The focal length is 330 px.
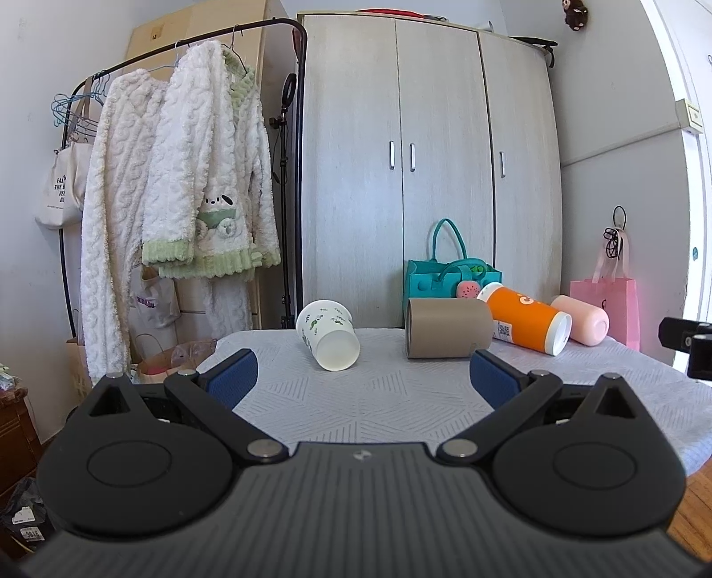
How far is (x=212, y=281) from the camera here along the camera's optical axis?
3.348 feet

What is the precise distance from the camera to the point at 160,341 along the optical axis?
3.889 feet

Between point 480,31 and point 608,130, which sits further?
point 480,31

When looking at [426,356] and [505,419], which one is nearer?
[505,419]

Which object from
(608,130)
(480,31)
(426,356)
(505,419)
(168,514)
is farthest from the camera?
(480,31)

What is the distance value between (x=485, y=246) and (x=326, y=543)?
1.217 metres

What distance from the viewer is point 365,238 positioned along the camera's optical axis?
3.614 feet

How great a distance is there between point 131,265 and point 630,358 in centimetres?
110.7

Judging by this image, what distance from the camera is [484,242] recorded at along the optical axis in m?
1.150

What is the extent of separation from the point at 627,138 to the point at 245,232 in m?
1.222

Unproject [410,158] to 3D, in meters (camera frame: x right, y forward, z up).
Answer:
(0.175, 1.085, 0.404)

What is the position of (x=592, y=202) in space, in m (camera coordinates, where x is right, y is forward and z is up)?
(0.885, 1.007, 0.280)

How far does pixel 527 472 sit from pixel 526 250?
4.250 ft

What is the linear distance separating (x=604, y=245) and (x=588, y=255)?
169mm

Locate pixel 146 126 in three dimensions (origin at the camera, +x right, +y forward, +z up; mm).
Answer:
(-607, 728, 427)

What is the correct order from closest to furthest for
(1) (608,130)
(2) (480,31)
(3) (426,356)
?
1. (3) (426,356)
2. (1) (608,130)
3. (2) (480,31)

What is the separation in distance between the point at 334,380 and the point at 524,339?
0.852 feet

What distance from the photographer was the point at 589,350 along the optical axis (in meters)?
0.387

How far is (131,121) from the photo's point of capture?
2.249 feet

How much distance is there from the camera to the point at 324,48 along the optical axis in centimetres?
99.2

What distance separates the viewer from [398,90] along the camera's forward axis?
1048mm

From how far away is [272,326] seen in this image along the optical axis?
51.10 inches

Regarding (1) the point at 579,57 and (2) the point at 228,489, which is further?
(1) the point at 579,57
